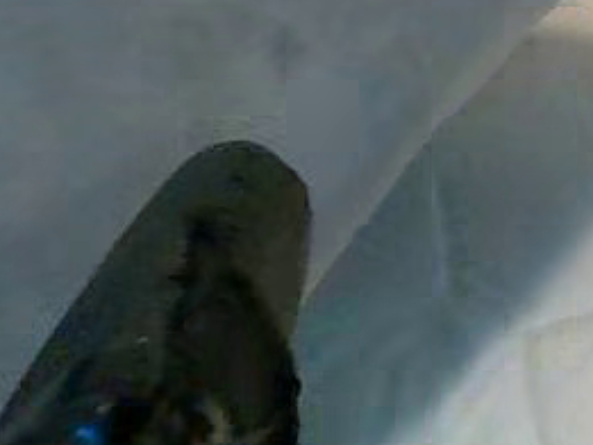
[request] Judge whether the point at <121, 123> lies more than 110 millimetres away from the camera. (yes/no)
[reply] yes
[request] The point at <587, 427> is how far from the camera? Write numbers in words.
[reply] two hundred fifty-two millimetres
[request] What's the range from the camera to the point at <32, 110>? Write numbers in words.
[reply] two hundred twelve millimetres
[request] Which sits further from the lens, the point at <396, 400> or the point at <432, 1>?
[reply] the point at <396, 400>
[request] The point at <278, 182> further away than the point at <482, 12>? (yes/no)
[reply] no
[request] Give me the direct distance from the point at <482, 12> to the point at <278, 182>. Write numbers in words.
[reply] one hundred seventy-seven millimetres
